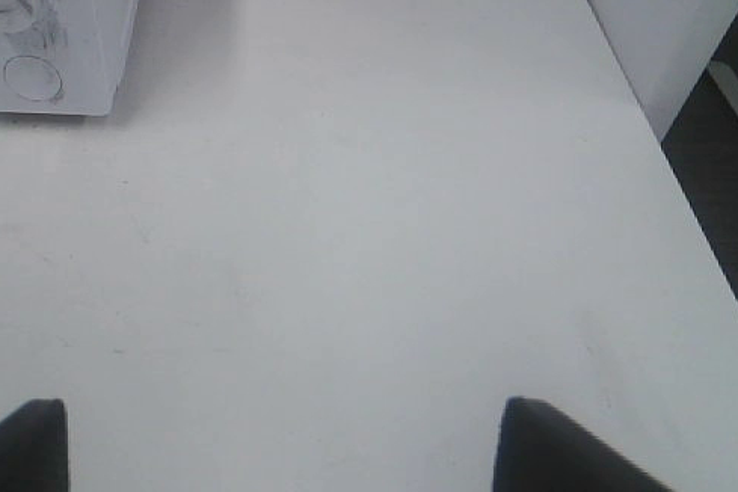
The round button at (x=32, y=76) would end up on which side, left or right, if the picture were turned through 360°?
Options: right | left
left
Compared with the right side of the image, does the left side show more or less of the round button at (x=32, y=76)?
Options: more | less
more
